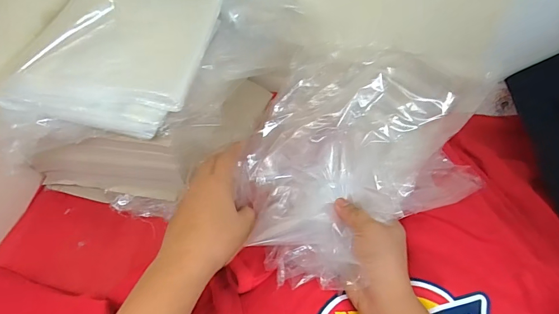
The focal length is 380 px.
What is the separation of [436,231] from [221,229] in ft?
0.84

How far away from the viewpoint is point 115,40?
0.47 metres

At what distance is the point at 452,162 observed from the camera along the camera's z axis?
49.5cm

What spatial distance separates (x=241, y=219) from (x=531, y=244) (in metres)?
0.33

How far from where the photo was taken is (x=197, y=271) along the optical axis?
1.088 feet

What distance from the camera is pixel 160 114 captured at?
426 mm

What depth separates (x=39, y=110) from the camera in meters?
0.43

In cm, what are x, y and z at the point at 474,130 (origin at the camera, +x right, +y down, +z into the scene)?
(32.5, -4.4, 62.8)

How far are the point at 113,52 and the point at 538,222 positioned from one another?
549 mm

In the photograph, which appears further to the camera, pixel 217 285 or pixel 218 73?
pixel 218 73

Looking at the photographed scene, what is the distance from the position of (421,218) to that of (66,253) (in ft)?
1.46

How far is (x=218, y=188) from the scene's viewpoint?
38.3 centimetres

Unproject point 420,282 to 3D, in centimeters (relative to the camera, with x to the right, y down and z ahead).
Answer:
(15.3, 13.7, 40.9)

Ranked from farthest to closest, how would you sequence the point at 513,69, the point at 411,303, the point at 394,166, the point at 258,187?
the point at 513,69 > the point at 258,187 > the point at 394,166 > the point at 411,303

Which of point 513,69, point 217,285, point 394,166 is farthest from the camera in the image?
point 513,69

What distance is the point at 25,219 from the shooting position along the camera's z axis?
1.680 ft

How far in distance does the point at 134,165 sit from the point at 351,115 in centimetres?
27.4

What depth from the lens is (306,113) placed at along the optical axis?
1.593 ft

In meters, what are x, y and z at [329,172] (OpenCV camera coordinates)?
(0.063, 0.019, 0.474)

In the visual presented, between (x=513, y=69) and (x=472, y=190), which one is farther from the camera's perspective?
(x=513, y=69)

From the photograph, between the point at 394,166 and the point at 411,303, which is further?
the point at 394,166

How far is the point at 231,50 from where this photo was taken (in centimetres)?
54.8

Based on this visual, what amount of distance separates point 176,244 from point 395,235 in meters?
0.23
